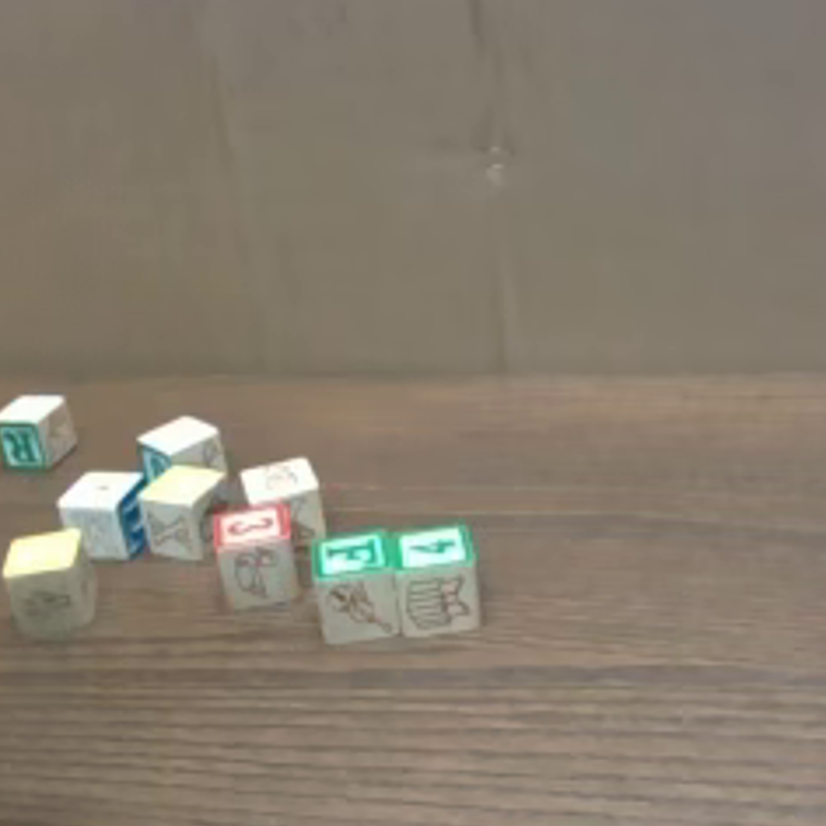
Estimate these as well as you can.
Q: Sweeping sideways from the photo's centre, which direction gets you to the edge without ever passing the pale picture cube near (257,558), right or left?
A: right
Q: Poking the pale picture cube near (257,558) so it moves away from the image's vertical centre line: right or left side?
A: right
